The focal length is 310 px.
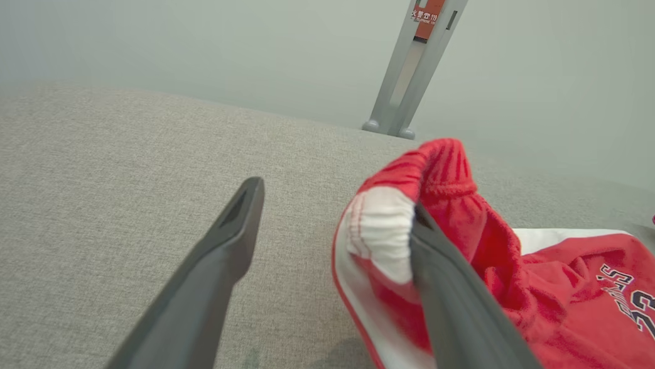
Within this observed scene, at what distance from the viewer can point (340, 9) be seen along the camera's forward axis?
0.552 meters

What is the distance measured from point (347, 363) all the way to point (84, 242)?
7.19 inches

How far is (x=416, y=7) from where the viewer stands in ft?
1.832

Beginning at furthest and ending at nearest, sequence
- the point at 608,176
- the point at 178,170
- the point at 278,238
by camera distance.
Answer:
the point at 608,176 → the point at 178,170 → the point at 278,238

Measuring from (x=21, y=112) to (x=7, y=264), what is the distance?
0.194 meters

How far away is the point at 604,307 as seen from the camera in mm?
228

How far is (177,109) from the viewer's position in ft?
1.118

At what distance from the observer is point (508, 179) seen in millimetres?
387

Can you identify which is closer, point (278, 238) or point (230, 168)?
point (278, 238)

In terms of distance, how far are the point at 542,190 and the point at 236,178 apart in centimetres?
37.0

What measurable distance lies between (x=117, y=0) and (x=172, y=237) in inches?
21.91

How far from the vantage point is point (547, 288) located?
20.2cm

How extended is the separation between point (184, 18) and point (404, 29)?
41.7cm

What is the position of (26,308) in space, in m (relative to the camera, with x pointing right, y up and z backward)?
(-0.166, -0.069, -0.158)

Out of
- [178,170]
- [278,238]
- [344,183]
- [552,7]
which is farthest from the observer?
[552,7]

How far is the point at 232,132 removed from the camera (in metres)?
0.325

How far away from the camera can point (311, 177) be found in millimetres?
292

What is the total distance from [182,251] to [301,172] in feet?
0.424

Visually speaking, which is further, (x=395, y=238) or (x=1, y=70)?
(x=1, y=70)

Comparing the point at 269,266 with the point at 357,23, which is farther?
the point at 357,23

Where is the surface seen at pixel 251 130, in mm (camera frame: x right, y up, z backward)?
(-85, 61, -338)

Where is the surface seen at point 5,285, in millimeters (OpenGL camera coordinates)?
(-185, -59, -163)

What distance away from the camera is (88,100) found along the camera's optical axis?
0.316 metres
